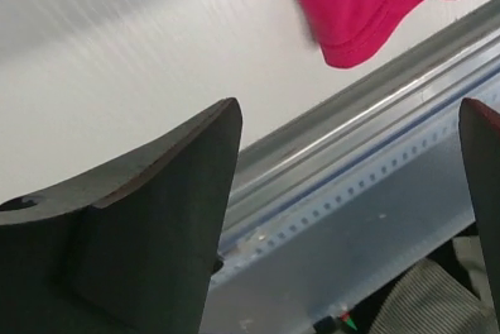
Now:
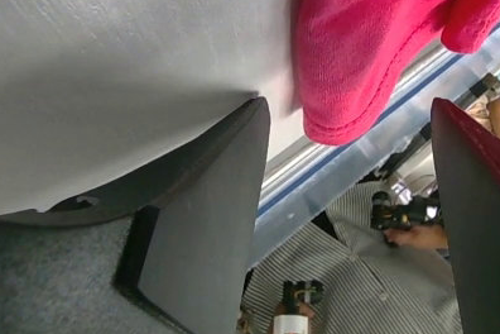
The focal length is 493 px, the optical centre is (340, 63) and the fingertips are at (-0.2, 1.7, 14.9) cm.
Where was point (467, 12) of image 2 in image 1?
out of view
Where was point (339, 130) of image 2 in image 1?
[339, 48]
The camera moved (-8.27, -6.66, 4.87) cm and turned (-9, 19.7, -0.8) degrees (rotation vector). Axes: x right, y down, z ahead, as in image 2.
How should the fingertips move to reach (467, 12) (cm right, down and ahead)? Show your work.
In image 1: out of view, so can't triangulate
Depth ≈ 17.9 cm
Right of the camera = (x - centre x) · depth / focal length = (467 - 340) · 17.9 / 493 = 4.6 cm
Down from the camera = (y - centre y) · depth / focal length = (12 - 63) · 17.9 / 493 = -1.9 cm
From the fingertips = (right, down, depth) - fingertips = (4.6, -1.9, 17.9) - (-0.2, 1.7, 14.9) = (4.8, -3.6, 3.0) cm
Would closing now pinch that exact spot? no
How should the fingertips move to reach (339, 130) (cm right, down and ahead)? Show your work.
In image 1: (339, 48)
Lens distortion: small
Corrected for the turn = (339, 48) rotated by (9, -19.7, 0.8) degrees = (161, -36)
Parallax in x = 161 - 339 = -178 px
Pixels from centre = 161 - 340 = -179 px
Depth = (focal length · move right - pixels from centre · move ahead) / parallax = (493 · (-8.27) - (-179) · 4.87) / (-178) = (-4077.11 - (-871.73)) / (-178) = -3205.38 / (-178) = 18.0 cm
Right of the camera = (x - centre x) · depth / focal length = (339 - 340) · 18.0 / 493 = 0.0 cm
Down from the camera = (y - centre y) · depth / focal length = (130 - 63) · 18.0 / 493 = 2.4 cm
From the fingertips = (right, down, depth) - fingertips = (0.0, 2.4, 18.0) - (-0.2, 1.7, 14.9) = (0.2, 0.7, 3.1) cm
Would closing now pinch that exact spot? no
